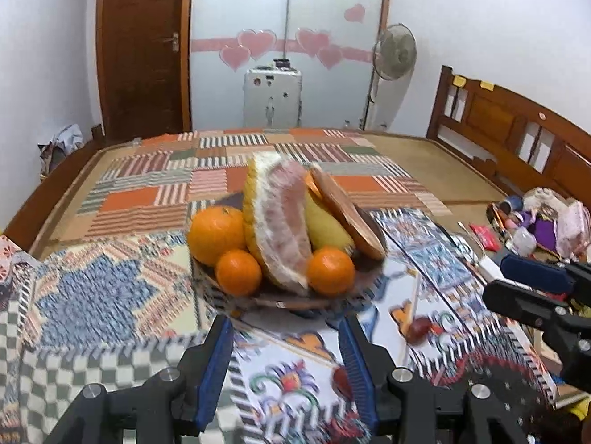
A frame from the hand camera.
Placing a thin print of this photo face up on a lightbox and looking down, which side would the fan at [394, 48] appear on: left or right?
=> right
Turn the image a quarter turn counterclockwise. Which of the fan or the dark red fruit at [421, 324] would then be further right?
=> the dark red fruit
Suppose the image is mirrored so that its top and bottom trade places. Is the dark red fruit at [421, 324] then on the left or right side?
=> right
